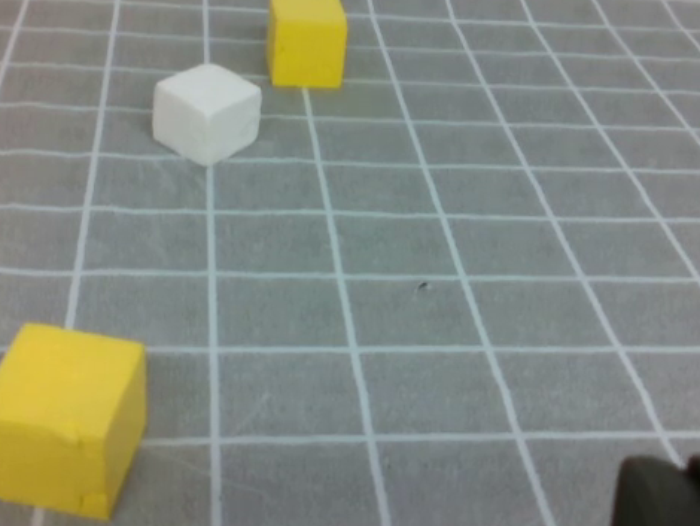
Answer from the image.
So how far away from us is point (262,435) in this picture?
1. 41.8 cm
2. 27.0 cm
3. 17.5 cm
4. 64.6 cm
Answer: 2
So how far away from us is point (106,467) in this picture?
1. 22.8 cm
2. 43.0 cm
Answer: 1
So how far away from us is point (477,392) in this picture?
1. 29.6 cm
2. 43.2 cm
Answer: 1
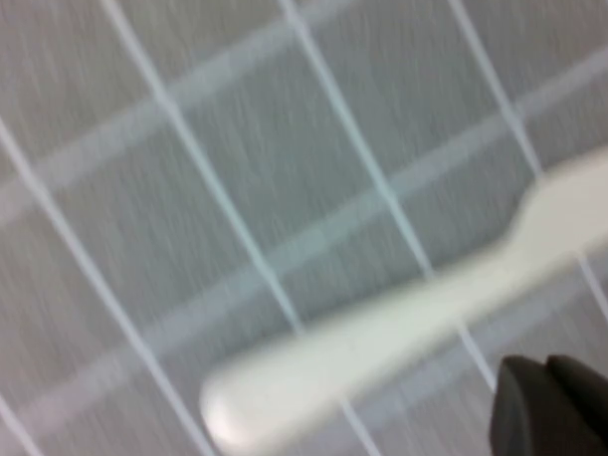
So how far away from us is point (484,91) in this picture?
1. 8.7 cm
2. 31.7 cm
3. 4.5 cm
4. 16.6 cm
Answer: 4
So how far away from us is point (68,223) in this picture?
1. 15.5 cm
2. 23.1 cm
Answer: 1
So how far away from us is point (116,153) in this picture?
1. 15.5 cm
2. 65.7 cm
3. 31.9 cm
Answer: 1
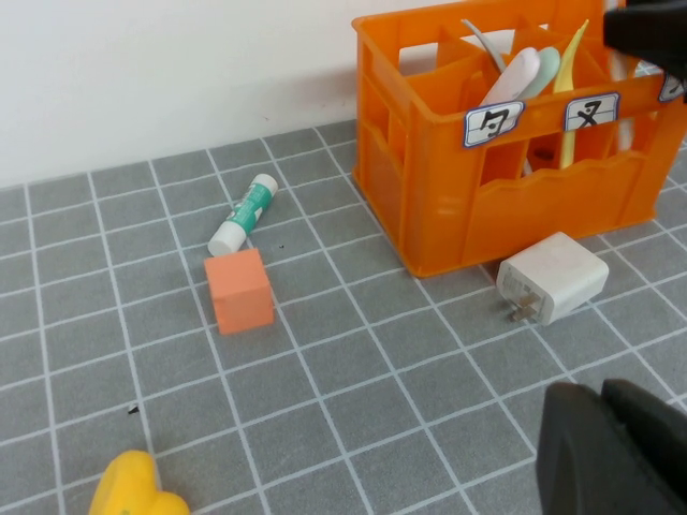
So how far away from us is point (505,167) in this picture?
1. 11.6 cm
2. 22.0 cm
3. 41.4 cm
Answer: 3
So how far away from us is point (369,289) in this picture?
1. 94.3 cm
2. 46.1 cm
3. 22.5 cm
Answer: 2
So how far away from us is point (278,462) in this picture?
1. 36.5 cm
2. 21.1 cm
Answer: 1
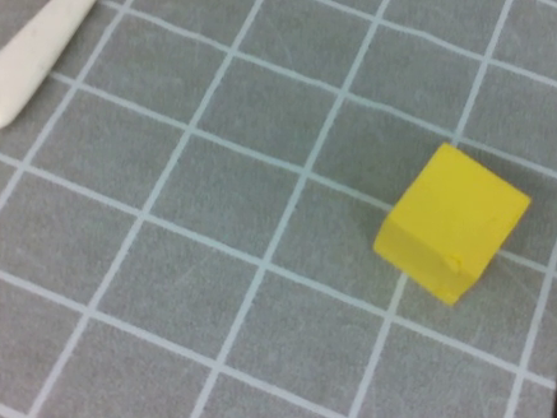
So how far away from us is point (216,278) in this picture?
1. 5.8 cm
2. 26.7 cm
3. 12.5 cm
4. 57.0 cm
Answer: 2
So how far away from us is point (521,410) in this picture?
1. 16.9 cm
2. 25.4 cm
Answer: 2
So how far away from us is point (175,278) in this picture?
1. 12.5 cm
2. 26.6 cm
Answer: 2
